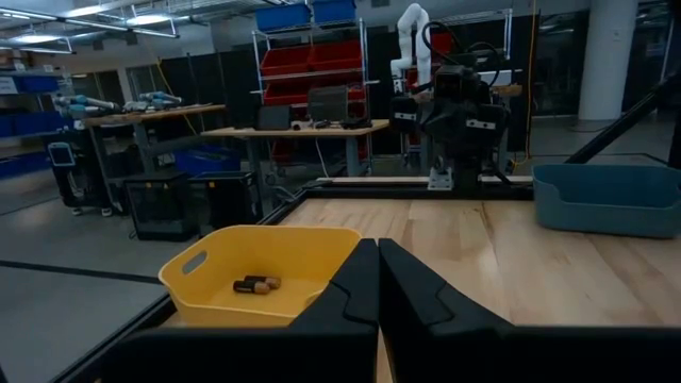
Q: How far do you reckon the wooden table at pixel (468, 250) is from the spot at pixel (480, 30)? In feet, please. A rough figure will do. Leave out the unit.
A: 14
Q: In the actual world, the yellow bin at pixel (310, 255) is how far from the spot at pixel (563, 138)? In feet, please. A rough figure will do. Leave out the unit.
A: 14
Q: the depth at the spot at pixel (563, 138)? In feet, please. A rough figure will do. Leave out the unit.
A: 13
Q: camera to the spot at pixel (159, 72) distance pls
In feet, please. A rough figure will do. Leave out the unit.
A: 14
